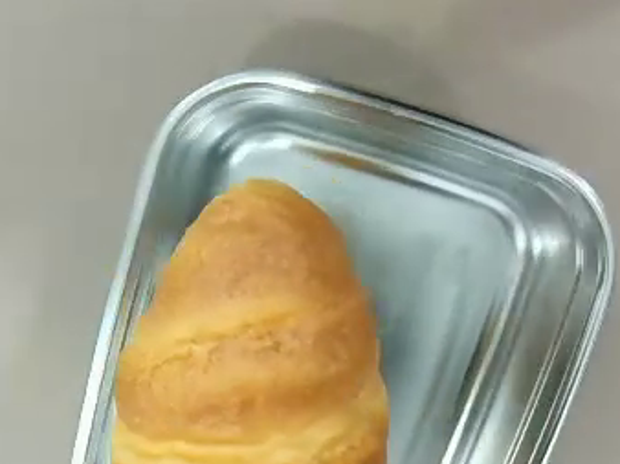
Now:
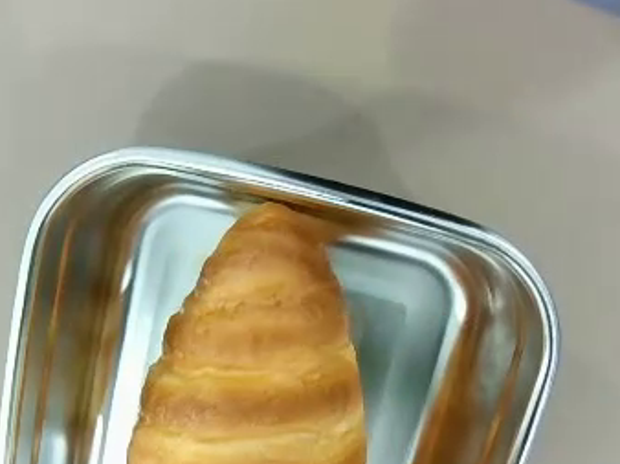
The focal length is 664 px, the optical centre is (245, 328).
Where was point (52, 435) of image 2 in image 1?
hidden
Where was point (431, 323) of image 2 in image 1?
[493, 265]
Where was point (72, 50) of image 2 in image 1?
out of view
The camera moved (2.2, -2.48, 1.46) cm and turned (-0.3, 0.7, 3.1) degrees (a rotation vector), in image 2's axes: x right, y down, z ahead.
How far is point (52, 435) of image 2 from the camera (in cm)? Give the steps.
Match in image 1: hidden, so can't triangulate
Estimated depth ≈ 18.7 cm
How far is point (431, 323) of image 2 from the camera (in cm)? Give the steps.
Match in image 1: (493, 265)
Lens distortion: too large to triangulate
Estimated depth ≈ 19.4 cm
